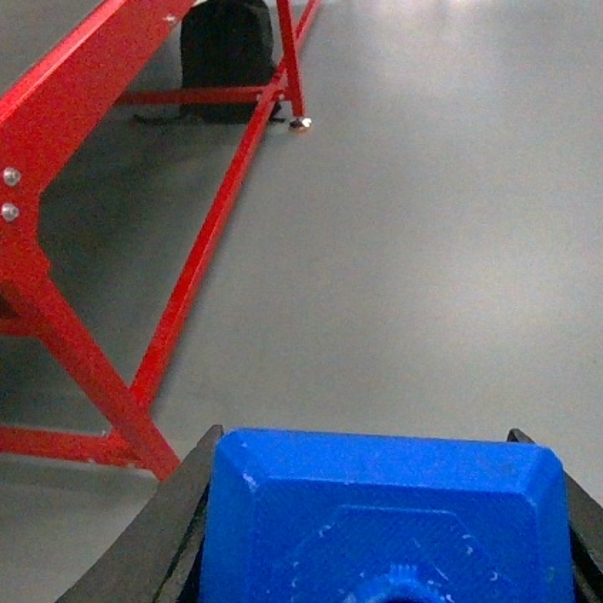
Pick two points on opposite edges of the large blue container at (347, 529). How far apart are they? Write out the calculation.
True size: about 4.2 cm
Edge pixels: (207, 529), (568, 529)
Size in the image = 568 - 207 = 361 px
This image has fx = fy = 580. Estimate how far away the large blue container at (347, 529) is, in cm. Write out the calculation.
Depth = focal length * true size / size in the image = 580 * 4.2 / 361 = 6.7 cm
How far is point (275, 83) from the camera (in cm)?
198.8
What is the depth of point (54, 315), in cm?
69.8
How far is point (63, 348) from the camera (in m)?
0.739
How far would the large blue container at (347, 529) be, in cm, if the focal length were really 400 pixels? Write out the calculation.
Depth = focal length * true size / size in the image = 400 * 4.2 / 361 = 4.7 cm
